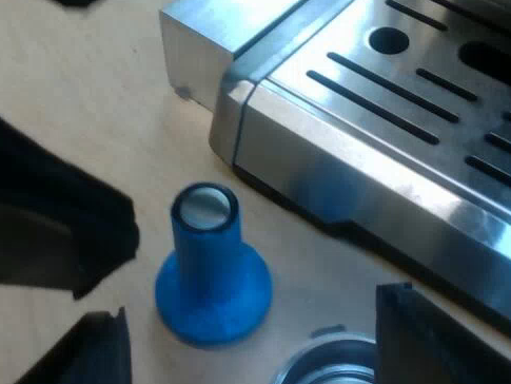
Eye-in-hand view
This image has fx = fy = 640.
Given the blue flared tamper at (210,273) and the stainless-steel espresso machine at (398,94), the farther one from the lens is the stainless-steel espresso machine.
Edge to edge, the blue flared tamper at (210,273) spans 1.8 inches.
